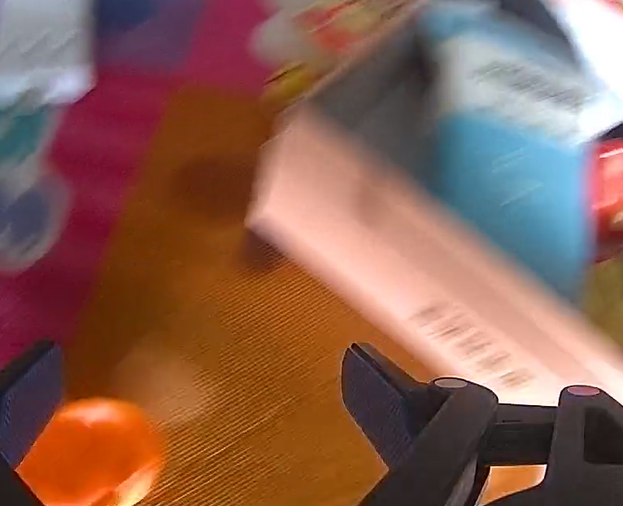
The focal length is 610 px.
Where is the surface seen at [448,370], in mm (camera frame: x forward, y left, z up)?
(228, -54, -45)

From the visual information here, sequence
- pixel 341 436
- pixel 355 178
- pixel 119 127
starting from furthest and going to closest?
pixel 119 127
pixel 341 436
pixel 355 178

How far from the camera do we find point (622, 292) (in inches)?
8.94

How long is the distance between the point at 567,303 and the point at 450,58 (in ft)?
0.320

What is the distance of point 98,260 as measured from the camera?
22.8 cm

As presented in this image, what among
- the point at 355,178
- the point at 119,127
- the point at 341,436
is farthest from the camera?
the point at 119,127

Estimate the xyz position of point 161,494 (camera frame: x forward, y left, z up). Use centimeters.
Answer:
(19.1, 4.8, -8.3)

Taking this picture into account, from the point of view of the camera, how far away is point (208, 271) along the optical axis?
0.236 meters

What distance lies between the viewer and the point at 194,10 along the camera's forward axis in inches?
12.06

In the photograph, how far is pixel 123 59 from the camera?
28.0cm

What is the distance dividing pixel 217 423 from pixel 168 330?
40mm

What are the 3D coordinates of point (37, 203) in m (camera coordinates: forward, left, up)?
(0.233, 0.113, 0.020)

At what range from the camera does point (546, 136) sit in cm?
20.0

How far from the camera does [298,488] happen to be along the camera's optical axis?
20.3 cm

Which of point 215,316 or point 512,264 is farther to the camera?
point 215,316

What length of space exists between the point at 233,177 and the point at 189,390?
0.095m

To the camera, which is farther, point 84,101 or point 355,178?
point 84,101

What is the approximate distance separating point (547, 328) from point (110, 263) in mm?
161

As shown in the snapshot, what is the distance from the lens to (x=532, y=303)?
17.9 centimetres

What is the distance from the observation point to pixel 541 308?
0.583ft

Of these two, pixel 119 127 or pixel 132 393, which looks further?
pixel 119 127

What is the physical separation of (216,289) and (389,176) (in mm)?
85

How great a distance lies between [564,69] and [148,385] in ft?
0.646
